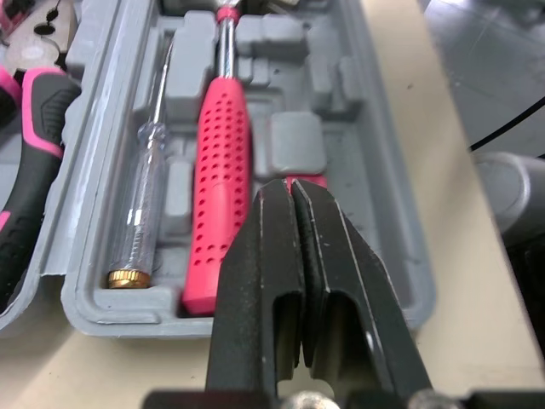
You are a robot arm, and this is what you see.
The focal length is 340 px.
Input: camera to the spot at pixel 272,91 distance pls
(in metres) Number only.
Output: 0.164
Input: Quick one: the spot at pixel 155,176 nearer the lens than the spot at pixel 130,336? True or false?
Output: false
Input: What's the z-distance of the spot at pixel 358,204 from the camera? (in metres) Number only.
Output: 0.146
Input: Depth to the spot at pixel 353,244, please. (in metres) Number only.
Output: 0.067
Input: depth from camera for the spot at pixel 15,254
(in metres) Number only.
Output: 0.107
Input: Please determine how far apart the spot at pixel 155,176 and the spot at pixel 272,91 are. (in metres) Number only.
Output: 0.074
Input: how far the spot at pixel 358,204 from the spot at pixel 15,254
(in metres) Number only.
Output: 0.127
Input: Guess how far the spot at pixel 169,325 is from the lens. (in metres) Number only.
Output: 0.096
